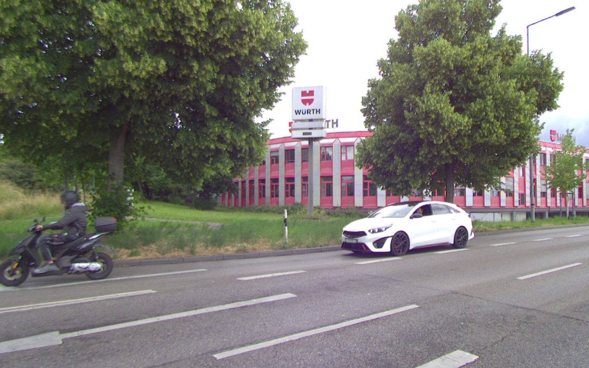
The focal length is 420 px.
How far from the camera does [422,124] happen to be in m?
16.1

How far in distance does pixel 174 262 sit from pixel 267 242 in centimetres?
312

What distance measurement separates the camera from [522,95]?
1586cm

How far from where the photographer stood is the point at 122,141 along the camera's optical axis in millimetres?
12599

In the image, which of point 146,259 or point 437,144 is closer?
point 146,259

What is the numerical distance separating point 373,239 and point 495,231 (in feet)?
34.9

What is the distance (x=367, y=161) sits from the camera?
2044cm

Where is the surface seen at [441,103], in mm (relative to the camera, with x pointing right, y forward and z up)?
(5638, 15692, 2940)

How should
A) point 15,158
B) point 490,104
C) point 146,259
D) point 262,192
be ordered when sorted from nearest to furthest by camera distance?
1. point 146,259
2. point 15,158
3. point 490,104
4. point 262,192

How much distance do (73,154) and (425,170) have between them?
13792mm

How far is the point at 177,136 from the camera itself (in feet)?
38.2

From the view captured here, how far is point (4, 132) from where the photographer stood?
39.0 ft

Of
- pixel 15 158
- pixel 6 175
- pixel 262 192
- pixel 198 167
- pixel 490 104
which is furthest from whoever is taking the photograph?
pixel 262 192

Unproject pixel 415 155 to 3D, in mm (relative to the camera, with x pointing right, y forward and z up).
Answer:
(5387, 18405, 1219)

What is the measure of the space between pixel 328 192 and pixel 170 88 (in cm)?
3343

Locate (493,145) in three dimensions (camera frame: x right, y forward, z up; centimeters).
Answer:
(874, 1780, 163)

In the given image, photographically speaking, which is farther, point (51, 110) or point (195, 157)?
point (195, 157)

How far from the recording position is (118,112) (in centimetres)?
1189

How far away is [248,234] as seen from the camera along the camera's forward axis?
43.2 ft

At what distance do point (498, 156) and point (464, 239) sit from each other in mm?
9660

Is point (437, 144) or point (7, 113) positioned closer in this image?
point (7, 113)

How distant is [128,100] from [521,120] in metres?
14.3

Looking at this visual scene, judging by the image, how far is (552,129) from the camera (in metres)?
46.5
